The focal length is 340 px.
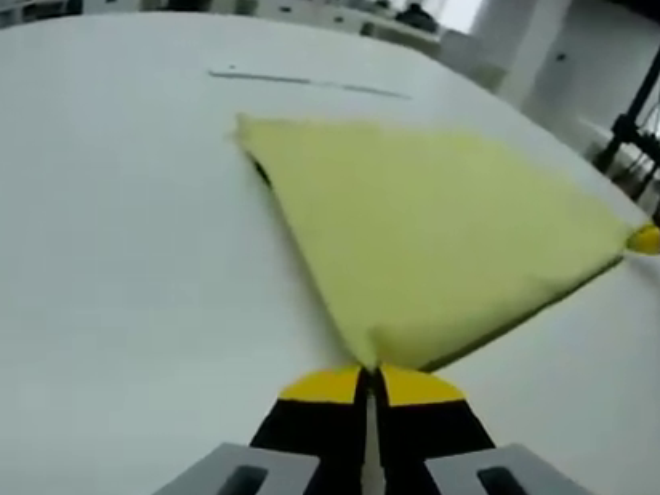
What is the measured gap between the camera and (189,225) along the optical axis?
0.540ft

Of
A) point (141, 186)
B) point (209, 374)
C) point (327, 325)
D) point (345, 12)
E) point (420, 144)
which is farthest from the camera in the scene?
point (345, 12)

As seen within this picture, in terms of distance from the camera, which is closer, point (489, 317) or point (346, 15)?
point (489, 317)

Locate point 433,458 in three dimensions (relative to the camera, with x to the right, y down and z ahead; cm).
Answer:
(2.1, 4.7, 6.2)

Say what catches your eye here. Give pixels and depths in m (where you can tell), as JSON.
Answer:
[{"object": "pale yellow garment", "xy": [434, 231], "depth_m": 0.198}, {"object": "white table", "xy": [52, 261]}]

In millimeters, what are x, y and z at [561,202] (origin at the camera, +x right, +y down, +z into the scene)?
(242, -44, 296)

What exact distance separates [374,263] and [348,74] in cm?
40.2

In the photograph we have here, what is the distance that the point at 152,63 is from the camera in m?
0.336

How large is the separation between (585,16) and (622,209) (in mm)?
5040

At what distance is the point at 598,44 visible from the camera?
290.0 centimetres

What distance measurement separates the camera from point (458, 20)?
4.023 meters

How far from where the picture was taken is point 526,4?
9.415ft

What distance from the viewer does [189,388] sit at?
107 mm

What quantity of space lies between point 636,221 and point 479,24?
4486mm

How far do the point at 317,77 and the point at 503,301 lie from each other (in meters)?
0.369

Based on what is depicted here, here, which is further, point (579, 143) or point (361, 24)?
point (579, 143)

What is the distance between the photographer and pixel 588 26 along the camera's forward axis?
9.582 ft

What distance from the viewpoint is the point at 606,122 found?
3136 mm
